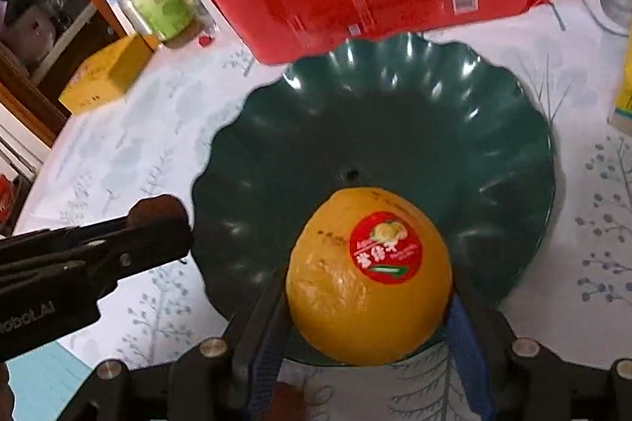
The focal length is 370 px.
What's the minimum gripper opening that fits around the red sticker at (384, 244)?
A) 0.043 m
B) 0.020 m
B
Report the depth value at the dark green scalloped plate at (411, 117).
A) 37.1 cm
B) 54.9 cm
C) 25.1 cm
C
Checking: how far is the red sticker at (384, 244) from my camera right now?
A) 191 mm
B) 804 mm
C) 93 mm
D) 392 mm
C
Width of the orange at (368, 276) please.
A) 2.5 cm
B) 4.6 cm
B
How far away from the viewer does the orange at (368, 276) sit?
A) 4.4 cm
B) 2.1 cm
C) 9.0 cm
C
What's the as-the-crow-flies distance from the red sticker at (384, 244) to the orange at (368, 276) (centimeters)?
1.0 cm
